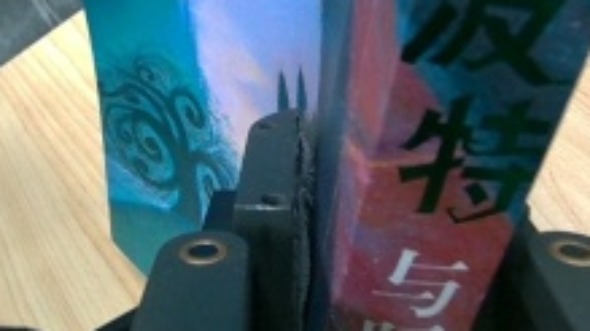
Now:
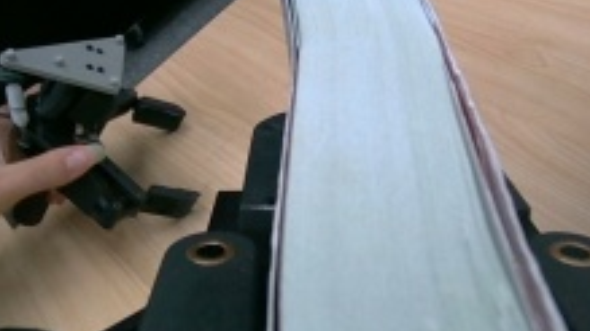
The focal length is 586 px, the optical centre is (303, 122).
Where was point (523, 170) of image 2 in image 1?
out of view
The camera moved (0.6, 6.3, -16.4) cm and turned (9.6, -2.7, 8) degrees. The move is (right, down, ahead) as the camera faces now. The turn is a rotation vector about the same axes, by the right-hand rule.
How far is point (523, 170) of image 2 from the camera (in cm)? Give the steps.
Match in image 1: out of view, so can't triangulate
Estimated depth ≈ 36.3 cm
